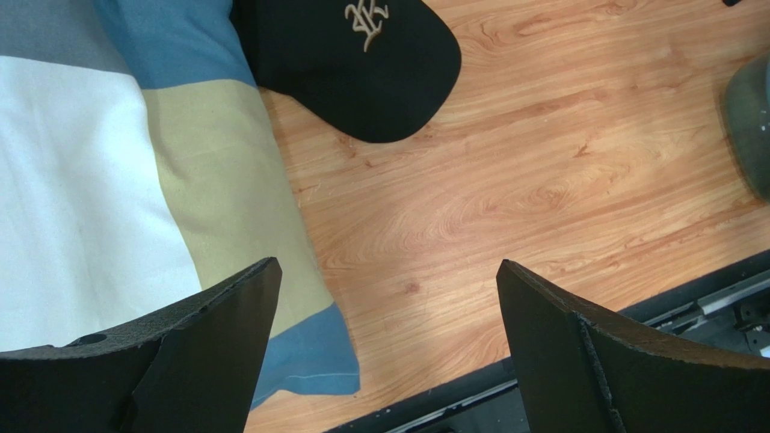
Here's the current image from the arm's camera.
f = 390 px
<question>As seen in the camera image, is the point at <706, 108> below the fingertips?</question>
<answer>No.</answer>
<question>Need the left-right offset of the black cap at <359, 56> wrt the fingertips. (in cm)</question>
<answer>That's 3.0 centimetres to the left.</answer>
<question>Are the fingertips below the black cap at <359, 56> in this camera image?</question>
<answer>Yes.</answer>
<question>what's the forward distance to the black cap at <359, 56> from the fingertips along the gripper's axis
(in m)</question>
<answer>0.264 metres from the fingertips.</answer>
